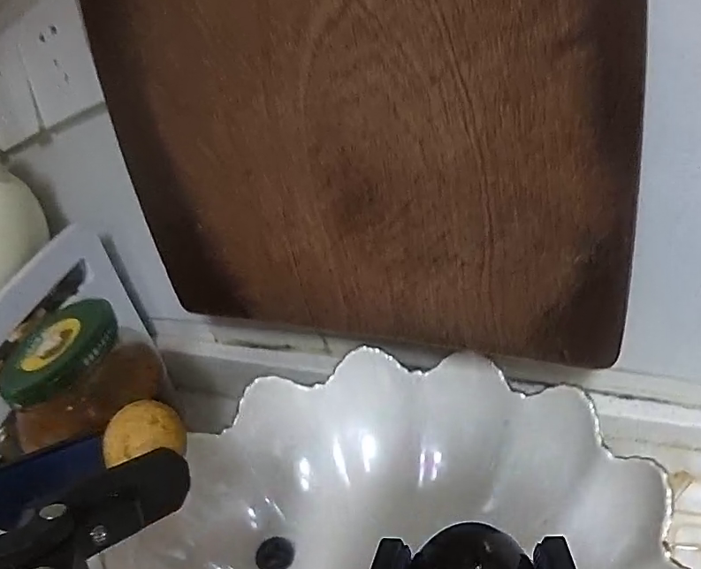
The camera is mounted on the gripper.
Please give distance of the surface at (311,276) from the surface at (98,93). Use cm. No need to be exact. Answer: 19 centimetres.
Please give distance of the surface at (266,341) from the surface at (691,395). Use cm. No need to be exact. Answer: 28 centimetres.
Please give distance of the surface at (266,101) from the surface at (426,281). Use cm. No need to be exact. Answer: 11 centimetres.
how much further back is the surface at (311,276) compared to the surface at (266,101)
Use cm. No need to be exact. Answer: 5 centimetres.
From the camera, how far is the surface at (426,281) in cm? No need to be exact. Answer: 25 centimetres.
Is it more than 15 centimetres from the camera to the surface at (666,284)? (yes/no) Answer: Yes.
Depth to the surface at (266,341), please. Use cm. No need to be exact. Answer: 39 centimetres.
